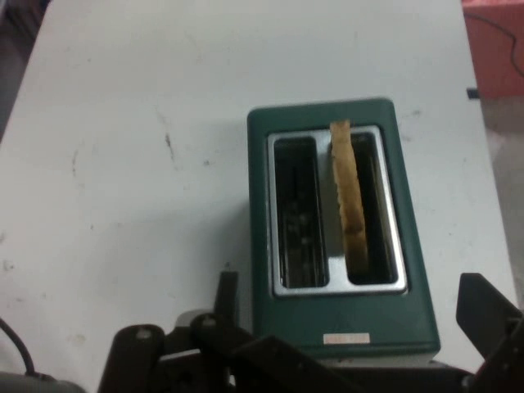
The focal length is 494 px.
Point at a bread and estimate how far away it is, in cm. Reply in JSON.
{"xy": [351, 205], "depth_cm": 33.0}
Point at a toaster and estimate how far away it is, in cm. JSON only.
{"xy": [260, 205], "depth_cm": 39.1}
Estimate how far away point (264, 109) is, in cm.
43.1
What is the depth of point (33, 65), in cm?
70.8
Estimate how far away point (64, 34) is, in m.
0.73
